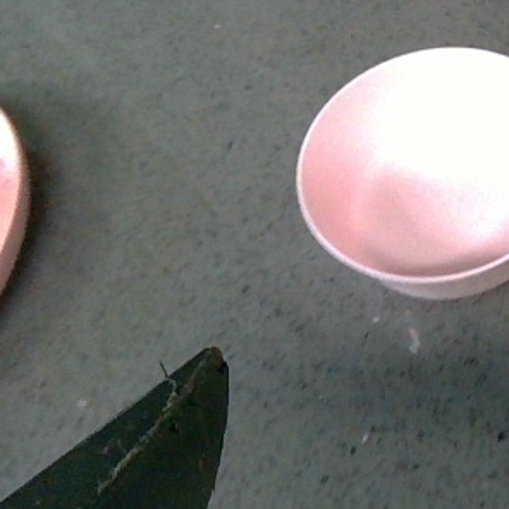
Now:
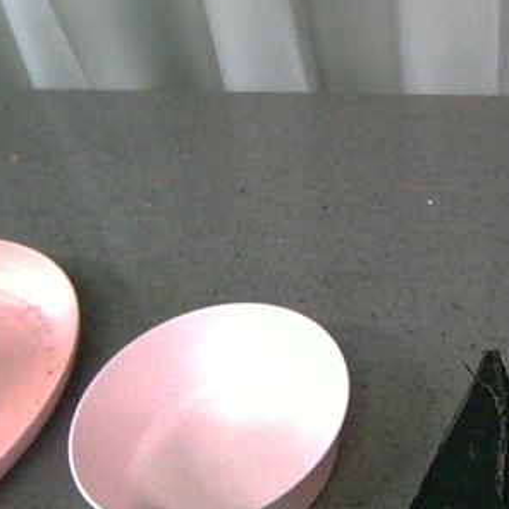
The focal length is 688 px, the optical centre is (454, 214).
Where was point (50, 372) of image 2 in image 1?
[10, 203]
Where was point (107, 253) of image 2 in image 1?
[42, 72]
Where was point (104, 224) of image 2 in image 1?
[31, 41]
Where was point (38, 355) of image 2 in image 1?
out of view
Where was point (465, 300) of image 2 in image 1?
hidden
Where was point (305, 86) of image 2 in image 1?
out of view
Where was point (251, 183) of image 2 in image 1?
out of view
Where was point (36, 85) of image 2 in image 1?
out of view
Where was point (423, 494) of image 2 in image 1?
on the gripper
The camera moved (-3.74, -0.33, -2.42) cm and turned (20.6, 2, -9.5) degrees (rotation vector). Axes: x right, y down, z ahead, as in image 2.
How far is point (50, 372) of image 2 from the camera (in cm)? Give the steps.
Match in image 1: (10, 203)
Lens distortion: too large to triangulate
Depth by eye ≈ 36.3 cm
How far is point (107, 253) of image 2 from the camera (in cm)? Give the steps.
Match in image 1: (42, 72)
Lens distortion: small
With the camera's turn undone = (42, 72) rotated by (-20.6, -2, 9.5) degrees = (29, 253)
Parallax in x = 29 − 107 = -78 px
Pixels from centre = 29 − 454 = -425 px
Depth = (focal length × move right − pixels from centre × move ahead) / parallax = (688 × (-3.74) − (-425) × (-2.42)) / (-78) = (-2573.12 − 1028.5) / (-78) = -3601.62 / (-78) = 46.2 cm
